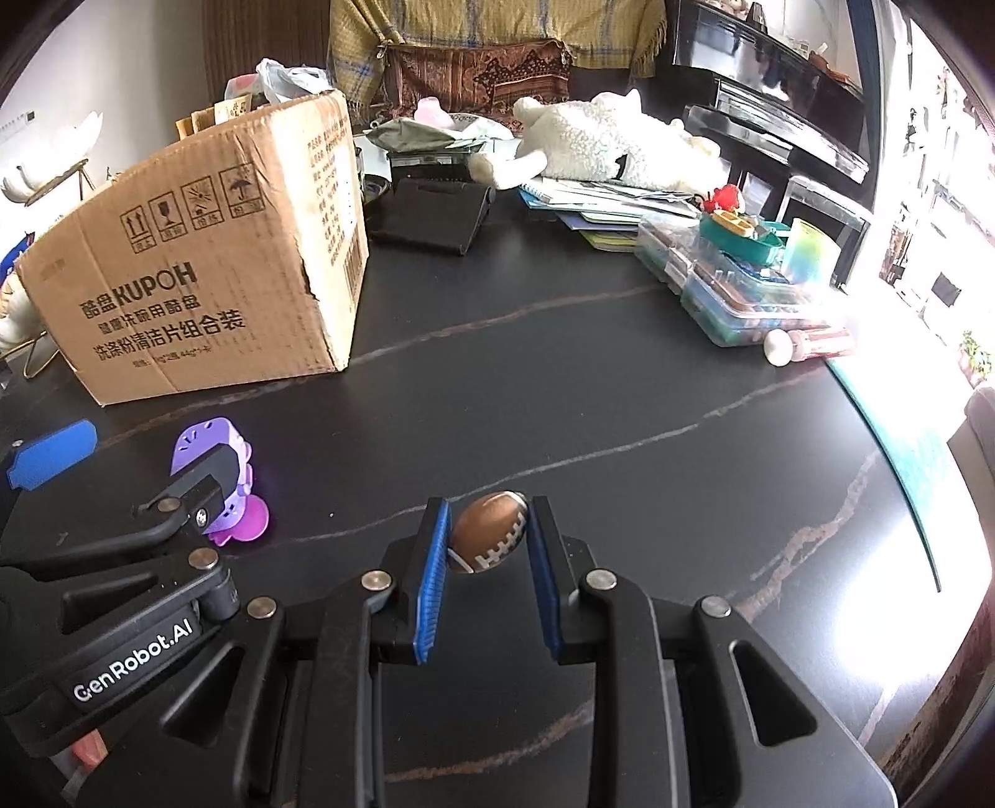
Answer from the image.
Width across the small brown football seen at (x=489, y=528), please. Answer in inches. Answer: Somewhere near 0.7 inches.
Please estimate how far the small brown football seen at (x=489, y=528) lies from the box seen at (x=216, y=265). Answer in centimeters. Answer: They're about 17.0 centimeters apart.
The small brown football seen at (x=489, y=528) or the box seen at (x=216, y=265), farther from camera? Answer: My answer is the box.
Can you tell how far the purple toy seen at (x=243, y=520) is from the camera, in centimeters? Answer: Looks like 14.5 centimeters.
